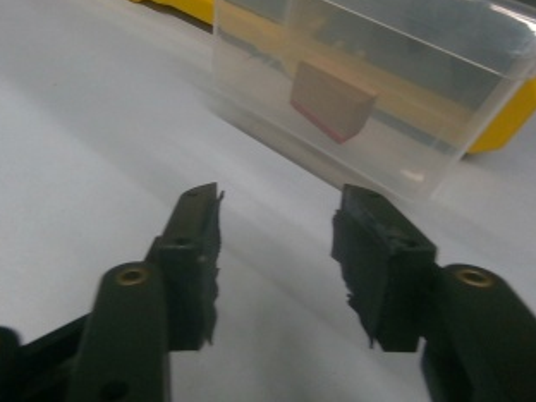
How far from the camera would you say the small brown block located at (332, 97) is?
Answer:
The small brown block located at (332, 97) has a depth from the camera of 5.7 in.
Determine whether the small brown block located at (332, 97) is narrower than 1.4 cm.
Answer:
No.
